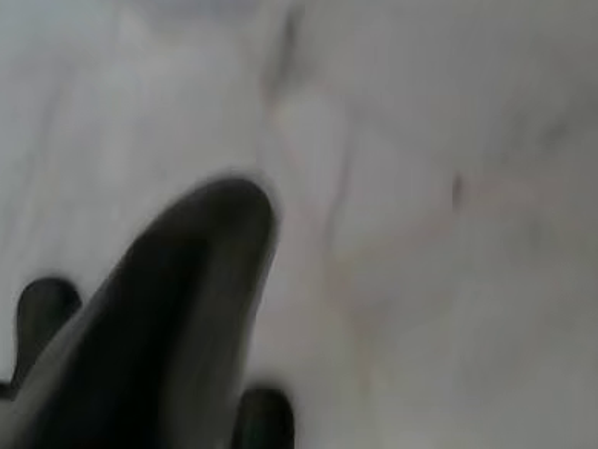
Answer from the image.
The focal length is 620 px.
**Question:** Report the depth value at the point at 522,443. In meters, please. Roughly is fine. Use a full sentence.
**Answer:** In this image, the depth of the point at 522,443 is roughly 0.62 meters.

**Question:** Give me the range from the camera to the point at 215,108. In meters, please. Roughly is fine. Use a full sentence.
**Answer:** The point at 215,108 lies at roughly 0.66 meters from the camera.

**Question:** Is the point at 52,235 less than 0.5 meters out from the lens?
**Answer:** Nope

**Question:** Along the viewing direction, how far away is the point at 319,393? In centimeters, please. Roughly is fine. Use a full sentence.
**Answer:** The distance between the lens and the point at 319,393 is 64 centimeters.

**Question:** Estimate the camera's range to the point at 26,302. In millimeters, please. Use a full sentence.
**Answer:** Relative to the camera, the point at 26,302 sits at a depth of 660 millimeters.

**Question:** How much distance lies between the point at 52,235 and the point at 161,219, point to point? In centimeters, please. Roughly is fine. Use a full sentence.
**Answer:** Measured point to point, the point at 52,235 and the point at 161,219 are 63 centimeters apart.

